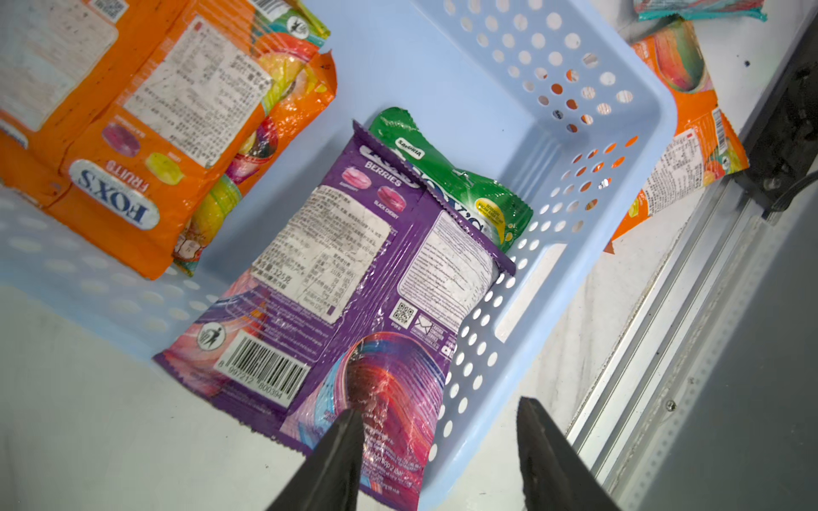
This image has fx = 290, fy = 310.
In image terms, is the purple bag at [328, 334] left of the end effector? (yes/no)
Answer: Yes
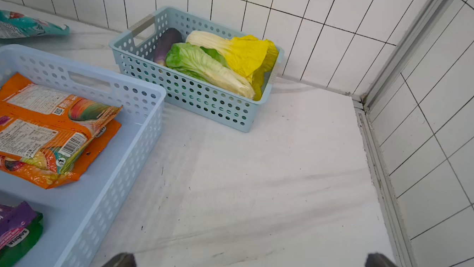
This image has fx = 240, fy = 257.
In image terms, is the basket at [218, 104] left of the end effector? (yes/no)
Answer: Yes
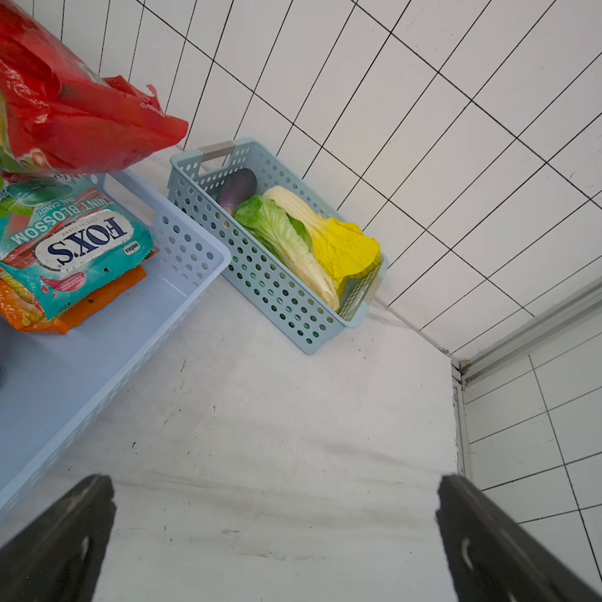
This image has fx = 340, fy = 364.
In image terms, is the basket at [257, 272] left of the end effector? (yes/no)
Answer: Yes
